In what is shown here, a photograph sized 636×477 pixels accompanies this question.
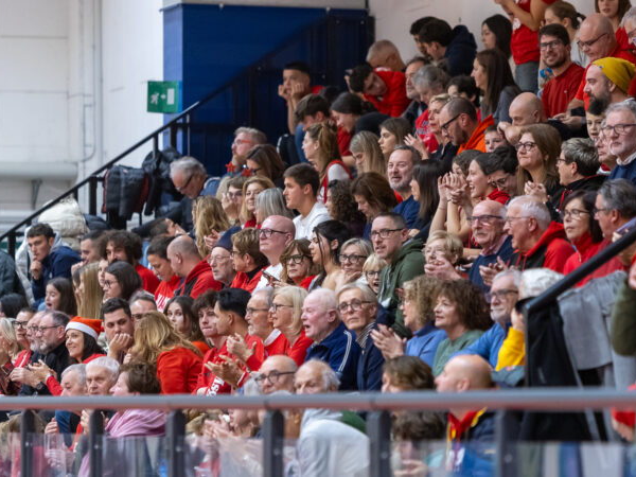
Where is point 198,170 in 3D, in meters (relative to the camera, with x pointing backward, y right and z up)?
(-22.57, -0.94, 0.54)

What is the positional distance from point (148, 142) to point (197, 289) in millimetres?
10564

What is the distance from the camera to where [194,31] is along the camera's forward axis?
88.0 ft

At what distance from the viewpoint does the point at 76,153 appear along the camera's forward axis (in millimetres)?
32275

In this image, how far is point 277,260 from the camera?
16972mm

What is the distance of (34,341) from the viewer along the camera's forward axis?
17422 mm

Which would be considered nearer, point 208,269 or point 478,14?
point 208,269

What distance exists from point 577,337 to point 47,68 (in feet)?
76.3

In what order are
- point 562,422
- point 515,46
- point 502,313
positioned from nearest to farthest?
point 562,422 < point 502,313 < point 515,46

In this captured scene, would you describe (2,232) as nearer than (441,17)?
No

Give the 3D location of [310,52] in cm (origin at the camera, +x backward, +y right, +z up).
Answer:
(-2710, -8, 176)

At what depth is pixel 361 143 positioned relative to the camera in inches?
712

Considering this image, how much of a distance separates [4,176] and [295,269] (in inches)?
651

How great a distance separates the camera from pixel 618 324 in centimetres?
888

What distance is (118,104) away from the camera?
3041 cm

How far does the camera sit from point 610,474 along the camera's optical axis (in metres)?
6.33

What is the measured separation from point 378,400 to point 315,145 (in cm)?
1188

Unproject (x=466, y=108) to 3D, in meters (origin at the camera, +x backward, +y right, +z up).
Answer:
(-17.49, 0.91, 0.79)

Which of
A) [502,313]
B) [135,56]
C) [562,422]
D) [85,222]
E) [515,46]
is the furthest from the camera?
[135,56]

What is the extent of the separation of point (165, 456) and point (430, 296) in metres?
3.85

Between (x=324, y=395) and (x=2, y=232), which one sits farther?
(x=2, y=232)

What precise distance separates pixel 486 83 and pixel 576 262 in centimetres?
666

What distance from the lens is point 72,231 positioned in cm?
2353
